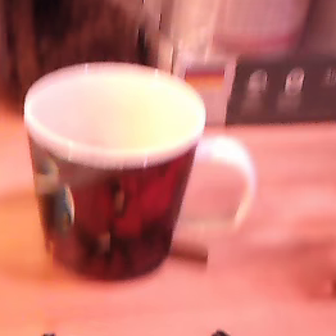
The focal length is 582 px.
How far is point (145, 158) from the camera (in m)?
0.237
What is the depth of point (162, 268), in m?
0.299
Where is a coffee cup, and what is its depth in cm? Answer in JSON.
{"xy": [111, 186], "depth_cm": 24.6}
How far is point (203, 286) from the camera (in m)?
0.291
